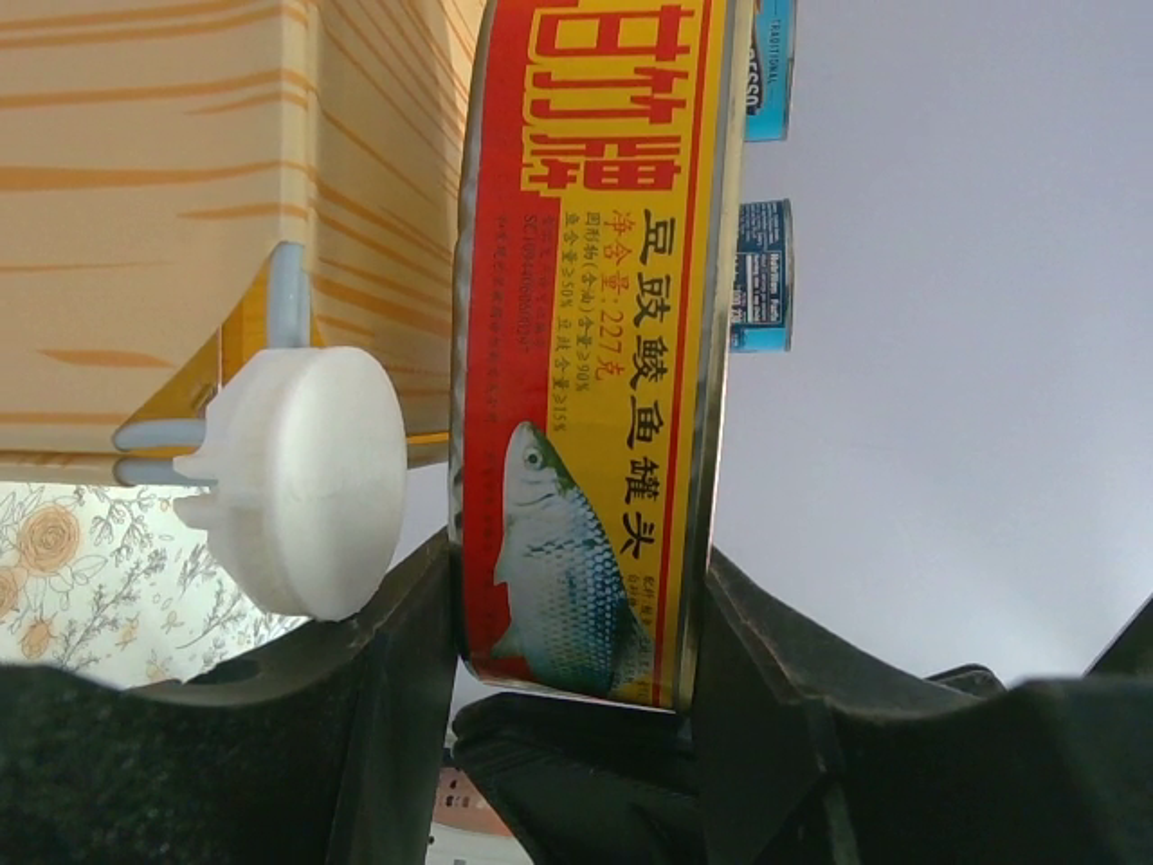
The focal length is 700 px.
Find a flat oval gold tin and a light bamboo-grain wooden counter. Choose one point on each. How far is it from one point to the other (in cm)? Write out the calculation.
Flat oval gold tin: at (595, 325), depth ≈ 10.1 cm
Light bamboo-grain wooden counter: at (164, 200), depth ≈ 9.7 cm
Gap across the image ≈ 6.3 cm
Depth gap = 10.1 - 9.7 = 0.4 cm
Straight-line distance = sqrt(gap across the image^2 + depth gap^2) = sqrt(6.3^2 + 0.4^2) = 6.3 cm
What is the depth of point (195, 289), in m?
0.097
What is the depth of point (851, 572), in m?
0.642
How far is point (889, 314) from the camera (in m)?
0.554
